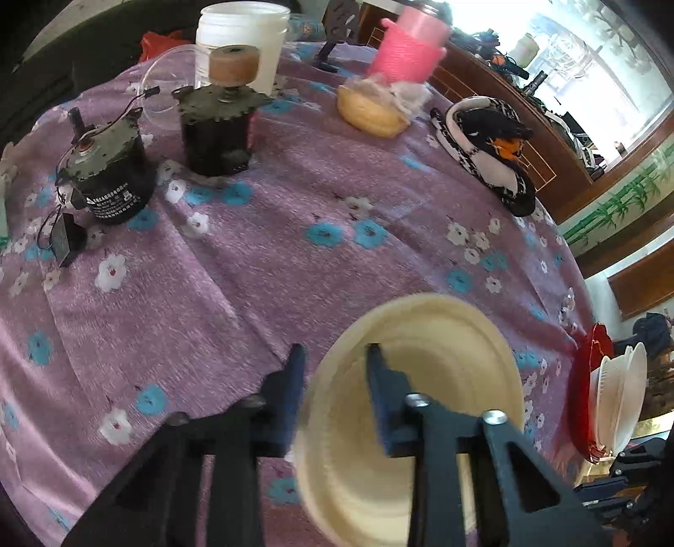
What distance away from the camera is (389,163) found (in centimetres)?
21.6

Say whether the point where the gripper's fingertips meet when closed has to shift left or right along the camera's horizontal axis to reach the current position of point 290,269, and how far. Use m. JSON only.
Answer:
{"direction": "left", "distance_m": 0.027}

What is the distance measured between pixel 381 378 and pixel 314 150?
18.4 cm

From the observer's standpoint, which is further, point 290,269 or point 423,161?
point 423,161

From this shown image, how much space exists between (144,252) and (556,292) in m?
0.45

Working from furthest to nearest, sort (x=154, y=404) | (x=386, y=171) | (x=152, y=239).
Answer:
(x=386, y=171)
(x=152, y=239)
(x=154, y=404)

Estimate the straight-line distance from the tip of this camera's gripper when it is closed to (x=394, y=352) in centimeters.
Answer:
3.3

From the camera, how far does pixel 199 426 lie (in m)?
0.06

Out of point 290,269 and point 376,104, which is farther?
point 376,104

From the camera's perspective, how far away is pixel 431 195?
0.730 ft

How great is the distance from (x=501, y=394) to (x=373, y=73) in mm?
372

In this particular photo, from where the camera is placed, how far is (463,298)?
193 millimetres

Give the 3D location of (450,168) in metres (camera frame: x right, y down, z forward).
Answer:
(0.131, -0.131, 0.255)

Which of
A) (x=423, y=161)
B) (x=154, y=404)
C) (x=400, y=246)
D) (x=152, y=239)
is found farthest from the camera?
(x=423, y=161)

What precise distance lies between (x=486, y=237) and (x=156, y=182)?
0.30 metres

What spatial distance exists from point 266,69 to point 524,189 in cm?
32.2

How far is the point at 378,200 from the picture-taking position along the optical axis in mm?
199

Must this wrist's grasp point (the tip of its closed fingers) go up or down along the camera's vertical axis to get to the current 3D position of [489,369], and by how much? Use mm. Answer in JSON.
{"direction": "down", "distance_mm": 20}

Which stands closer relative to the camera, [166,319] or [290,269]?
[166,319]

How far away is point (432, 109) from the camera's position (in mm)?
283

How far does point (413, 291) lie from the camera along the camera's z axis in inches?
6.78

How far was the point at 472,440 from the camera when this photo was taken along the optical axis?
0.06 metres

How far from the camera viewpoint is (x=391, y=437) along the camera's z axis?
0.07m

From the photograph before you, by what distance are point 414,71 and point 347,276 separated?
289 millimetres

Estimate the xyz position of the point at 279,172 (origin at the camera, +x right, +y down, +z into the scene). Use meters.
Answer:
(-0.043, -0.084, 0.181)

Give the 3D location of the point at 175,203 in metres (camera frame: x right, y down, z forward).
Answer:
(-0.109, -0.054, 0.147)

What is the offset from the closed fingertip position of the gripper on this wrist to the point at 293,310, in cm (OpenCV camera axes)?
(-2.4, -1.9, 1.7)
